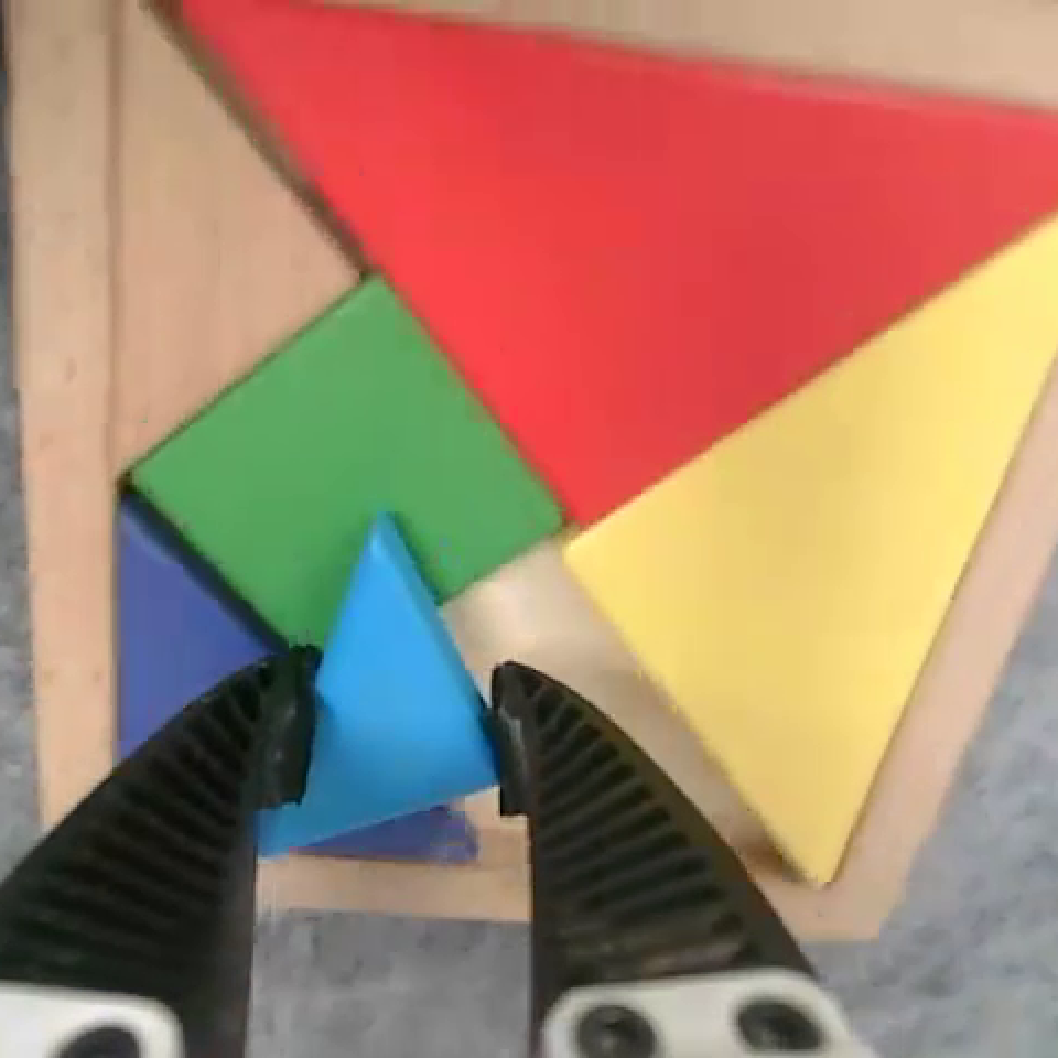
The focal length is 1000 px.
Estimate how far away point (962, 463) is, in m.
0.131
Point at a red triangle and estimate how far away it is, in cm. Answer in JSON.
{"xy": [638, 243], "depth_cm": 11.6}
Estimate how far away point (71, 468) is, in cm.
11.8
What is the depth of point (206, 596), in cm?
12.6
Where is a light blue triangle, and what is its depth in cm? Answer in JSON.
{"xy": [397, 743], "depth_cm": 12.0}
